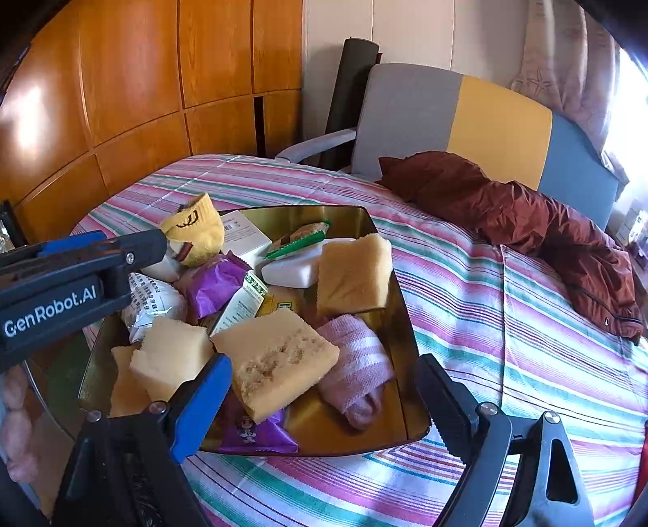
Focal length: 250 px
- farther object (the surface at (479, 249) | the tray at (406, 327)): surface at (479, 249)
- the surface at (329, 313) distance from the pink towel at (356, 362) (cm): 5
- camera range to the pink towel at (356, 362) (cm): 16
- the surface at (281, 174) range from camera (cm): 53
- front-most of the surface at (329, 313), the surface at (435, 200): surface at (329, 313)
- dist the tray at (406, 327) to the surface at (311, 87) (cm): 148
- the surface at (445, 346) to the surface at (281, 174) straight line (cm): 47
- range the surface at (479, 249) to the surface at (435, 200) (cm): 11
